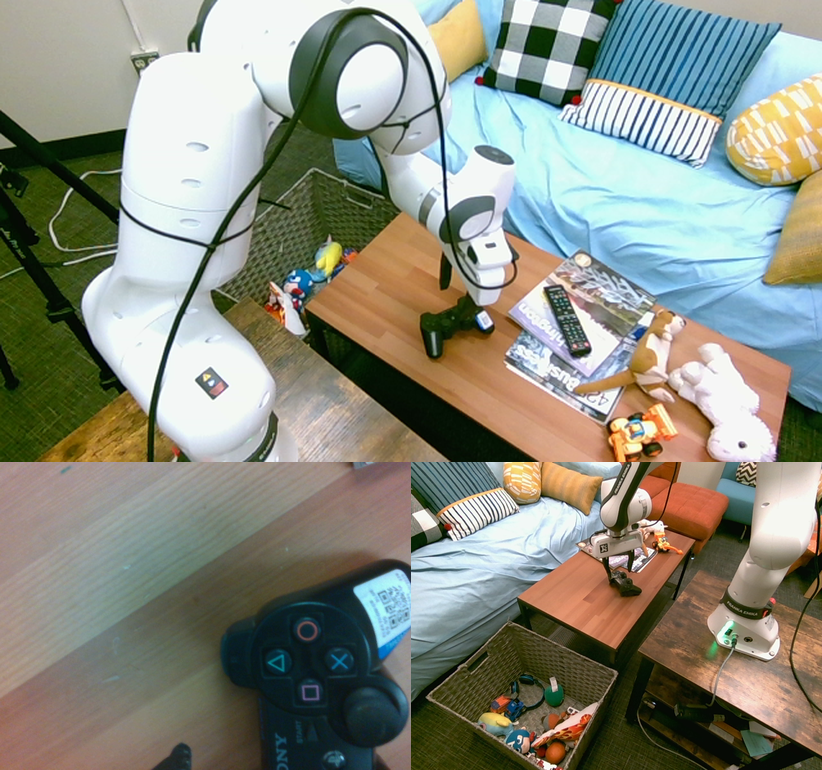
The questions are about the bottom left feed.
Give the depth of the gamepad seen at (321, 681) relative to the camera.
13.5 cm

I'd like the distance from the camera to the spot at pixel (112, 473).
16.3 cm

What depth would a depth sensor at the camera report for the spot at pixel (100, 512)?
16.4 cm

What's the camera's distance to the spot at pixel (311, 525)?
16.7 cm

